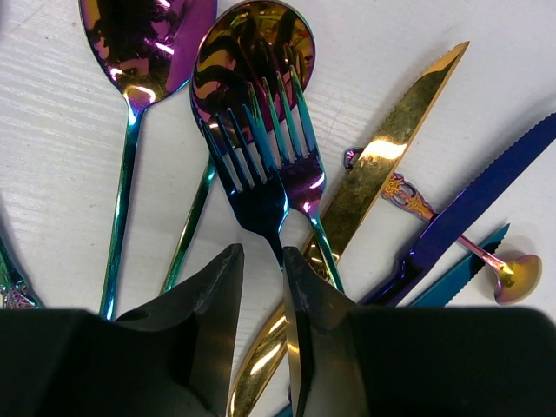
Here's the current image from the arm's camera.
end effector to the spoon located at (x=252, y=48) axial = 3.4 centimetres
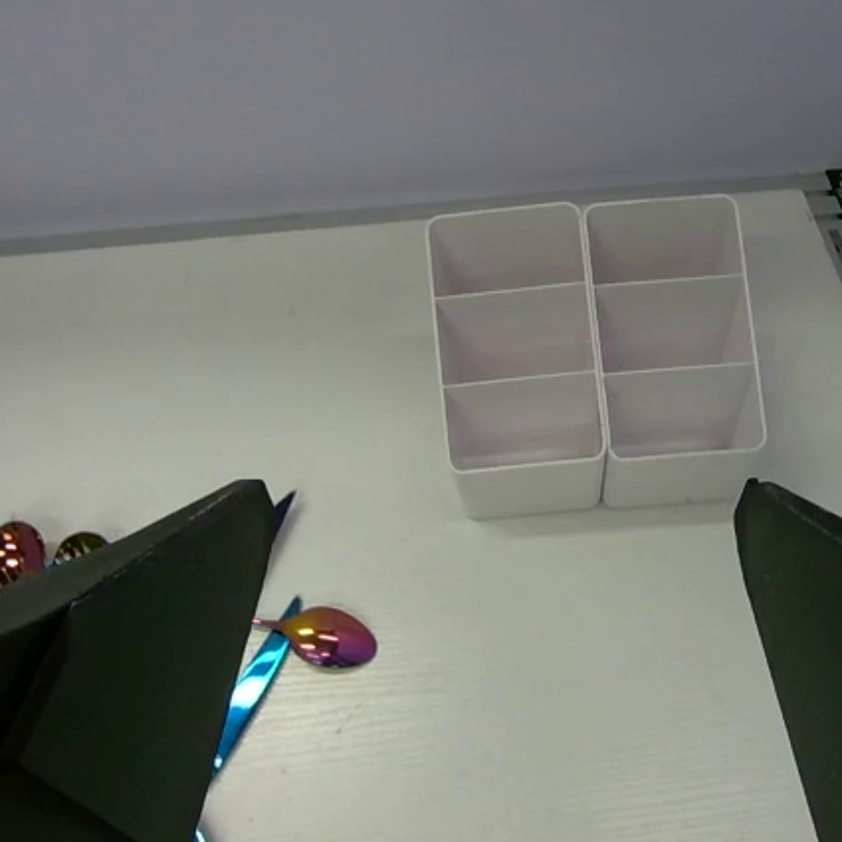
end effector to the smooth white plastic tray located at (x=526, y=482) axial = 18.7 centimetres
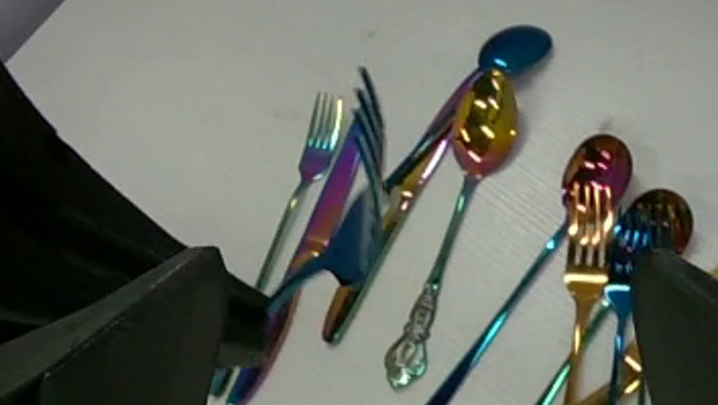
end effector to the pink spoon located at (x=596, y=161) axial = 22.0 centimetres
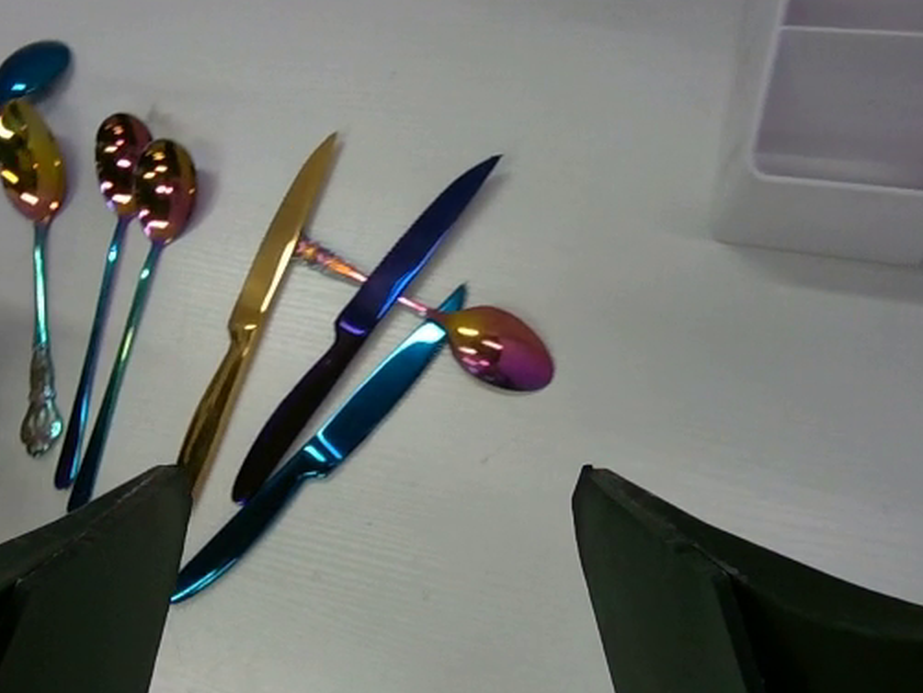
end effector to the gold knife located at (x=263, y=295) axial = 20.0 centimetres
